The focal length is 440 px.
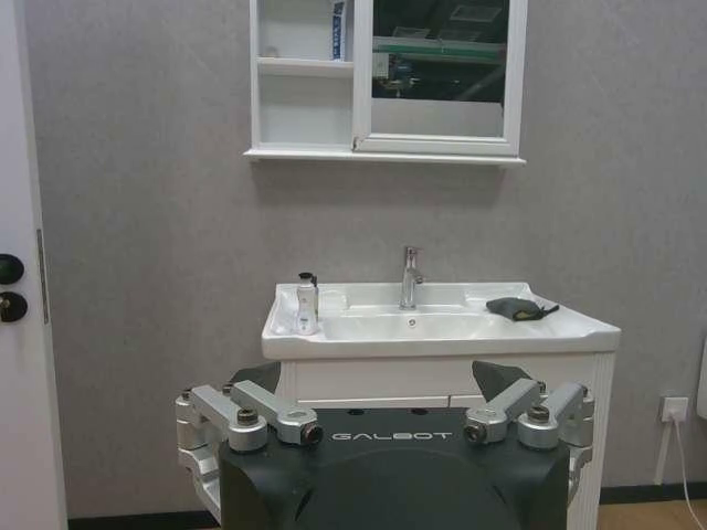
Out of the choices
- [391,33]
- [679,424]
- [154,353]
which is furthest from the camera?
[679,424]

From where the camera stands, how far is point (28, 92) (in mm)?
700

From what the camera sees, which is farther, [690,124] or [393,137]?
[690,124]

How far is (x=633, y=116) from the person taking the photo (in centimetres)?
137.8

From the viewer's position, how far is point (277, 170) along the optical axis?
1286 millimetres

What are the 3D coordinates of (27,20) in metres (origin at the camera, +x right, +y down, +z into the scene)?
(-0.863, -0.665, 1.145)

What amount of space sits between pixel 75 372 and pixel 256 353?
54.5 centimetres

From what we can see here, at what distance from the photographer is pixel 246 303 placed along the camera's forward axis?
1.339 meters

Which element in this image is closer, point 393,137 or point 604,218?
point 393,137

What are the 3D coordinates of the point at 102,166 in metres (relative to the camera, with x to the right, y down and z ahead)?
(-0.712, -0.299, 1.223)

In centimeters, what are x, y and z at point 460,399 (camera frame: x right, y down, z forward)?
(22.5, 27.0, 91.9)

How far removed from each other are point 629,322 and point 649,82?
78.7 cm

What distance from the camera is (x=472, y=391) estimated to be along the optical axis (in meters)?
0.964

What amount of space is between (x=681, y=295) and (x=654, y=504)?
76.7 centimetres

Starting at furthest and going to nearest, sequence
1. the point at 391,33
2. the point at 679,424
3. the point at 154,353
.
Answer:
the point at 679,424
the point at 154,353
the point at 391,33

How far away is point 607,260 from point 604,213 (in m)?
0.156

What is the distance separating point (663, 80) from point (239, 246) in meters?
1.435

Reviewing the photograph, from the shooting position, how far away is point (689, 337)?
1.518 m

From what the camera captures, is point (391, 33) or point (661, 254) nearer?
point (391, 33)

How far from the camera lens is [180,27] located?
3.914 feet

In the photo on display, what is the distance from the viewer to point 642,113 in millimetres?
1379

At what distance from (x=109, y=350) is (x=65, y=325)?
0.472 ft

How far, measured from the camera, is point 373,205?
1.335 metres
